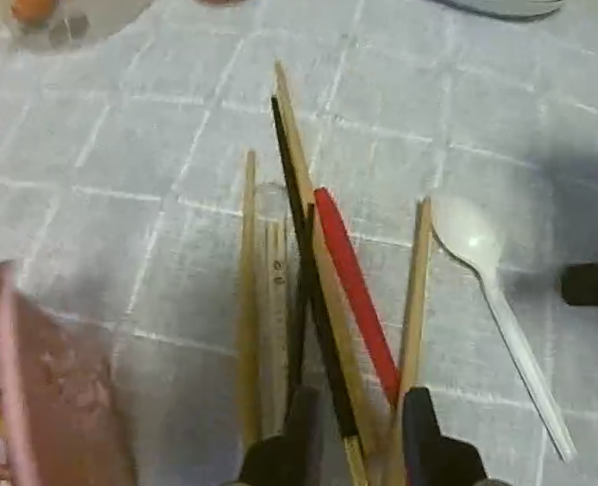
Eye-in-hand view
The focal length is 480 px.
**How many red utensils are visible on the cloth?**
One red utensil.

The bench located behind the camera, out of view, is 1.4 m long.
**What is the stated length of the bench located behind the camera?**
1.4 m.

**Quick check: how far is the chopsticks near (336, 331) from the spot at (177, 393)? I need it in mm. Number only.**
79

**Depth of the chopsticks near (336, 331) from the viewer? I need it in mm. Number only.**
216

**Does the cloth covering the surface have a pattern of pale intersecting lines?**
Yes, it does.

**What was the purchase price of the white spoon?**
The price of the spoon cannot be determined from the photo.

